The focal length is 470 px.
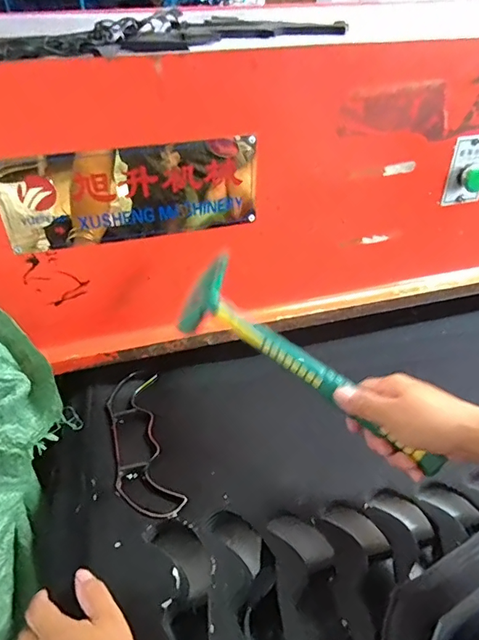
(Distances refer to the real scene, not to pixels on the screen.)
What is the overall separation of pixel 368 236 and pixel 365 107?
6.82 inches

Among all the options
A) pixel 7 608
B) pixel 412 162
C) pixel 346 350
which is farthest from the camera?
pixel 346 350

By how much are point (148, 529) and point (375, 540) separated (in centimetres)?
23.7

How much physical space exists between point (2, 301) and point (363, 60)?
481 mm

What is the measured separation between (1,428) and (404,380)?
0.386 meters

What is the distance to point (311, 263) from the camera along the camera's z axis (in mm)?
664

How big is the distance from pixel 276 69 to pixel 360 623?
1.775ft

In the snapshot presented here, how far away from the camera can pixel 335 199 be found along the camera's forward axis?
60.6cm

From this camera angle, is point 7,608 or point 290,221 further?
point 290,221

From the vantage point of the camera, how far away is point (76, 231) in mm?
523

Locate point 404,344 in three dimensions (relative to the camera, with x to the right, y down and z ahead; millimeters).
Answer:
(258, 37, 736)

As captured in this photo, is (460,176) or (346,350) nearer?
(460,176)

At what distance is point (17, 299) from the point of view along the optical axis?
555 millimetres

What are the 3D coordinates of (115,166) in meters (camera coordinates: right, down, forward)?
(-0.130, -0.161, 0.494)

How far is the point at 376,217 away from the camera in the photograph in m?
0.630

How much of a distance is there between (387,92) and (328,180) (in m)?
0.114

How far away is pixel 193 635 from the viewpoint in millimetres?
462

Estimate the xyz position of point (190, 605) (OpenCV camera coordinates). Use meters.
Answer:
(-0.050, 0.287, 0.473)

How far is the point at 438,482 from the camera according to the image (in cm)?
52.6

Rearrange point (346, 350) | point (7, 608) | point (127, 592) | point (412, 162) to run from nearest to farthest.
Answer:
point (127, 592)
point (7, 608)
point (412, 162)
point (346, 350)

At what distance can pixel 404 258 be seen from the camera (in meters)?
0.682

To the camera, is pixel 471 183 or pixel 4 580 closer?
pixel 4 580

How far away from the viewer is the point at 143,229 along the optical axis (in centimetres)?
54.5
